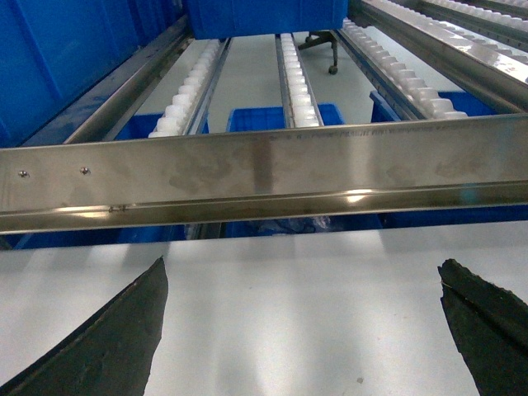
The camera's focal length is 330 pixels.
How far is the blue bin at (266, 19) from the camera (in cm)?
68.6
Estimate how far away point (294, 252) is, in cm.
39.6
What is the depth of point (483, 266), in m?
0.37
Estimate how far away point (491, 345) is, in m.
0.08
